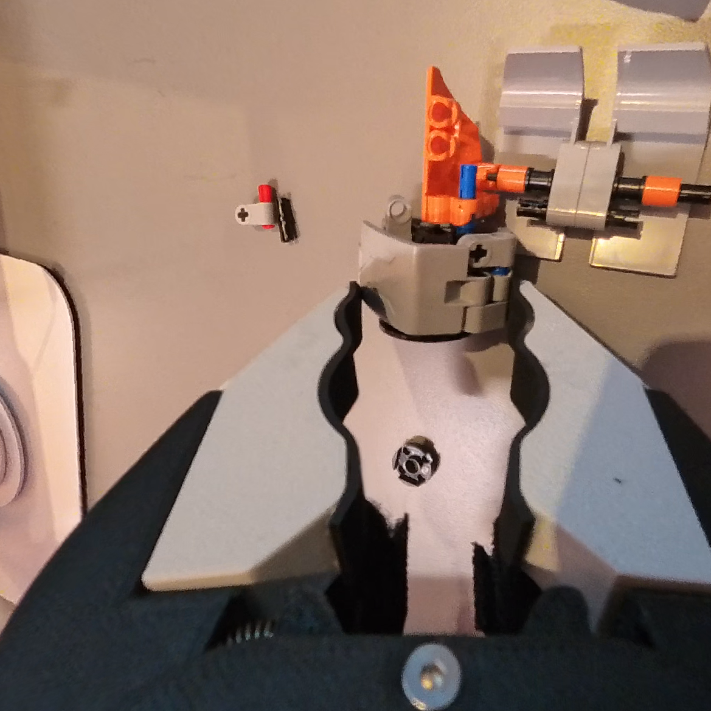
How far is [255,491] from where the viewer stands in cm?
7.7

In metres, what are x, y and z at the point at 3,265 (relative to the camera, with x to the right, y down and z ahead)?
(-0.177, -0.048, 0.288)

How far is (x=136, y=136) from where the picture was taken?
223mm

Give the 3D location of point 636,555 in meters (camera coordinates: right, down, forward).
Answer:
(0.037, 0.026, 0.060)

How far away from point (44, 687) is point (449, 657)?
0.141 ft

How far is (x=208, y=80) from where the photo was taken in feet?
0.646

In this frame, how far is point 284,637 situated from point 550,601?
0.101ft

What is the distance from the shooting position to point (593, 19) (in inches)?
4.80

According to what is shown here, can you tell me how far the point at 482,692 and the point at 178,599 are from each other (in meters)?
0.038

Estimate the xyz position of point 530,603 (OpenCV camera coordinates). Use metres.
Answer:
(0.059, 0.082, 0.158)

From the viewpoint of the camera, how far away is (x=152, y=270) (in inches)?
9.30

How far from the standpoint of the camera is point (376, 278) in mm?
136

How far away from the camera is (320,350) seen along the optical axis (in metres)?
0.106

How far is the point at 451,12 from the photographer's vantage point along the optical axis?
142mm

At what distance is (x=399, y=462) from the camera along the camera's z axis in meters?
0.182
